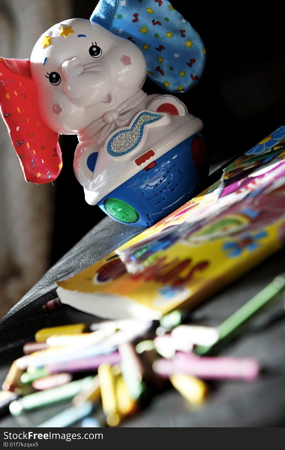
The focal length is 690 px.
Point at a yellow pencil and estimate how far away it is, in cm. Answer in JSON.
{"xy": [109, 394], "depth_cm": 42.0}
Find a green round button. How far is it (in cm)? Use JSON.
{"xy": [121, 210], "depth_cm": 68.1}
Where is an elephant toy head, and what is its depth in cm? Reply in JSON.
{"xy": [84, 73], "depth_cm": 63.8}
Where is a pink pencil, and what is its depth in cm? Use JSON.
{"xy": [209, 367], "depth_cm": 40.5}
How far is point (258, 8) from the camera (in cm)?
76.6
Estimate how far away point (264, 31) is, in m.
0.77
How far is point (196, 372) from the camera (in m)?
0.41
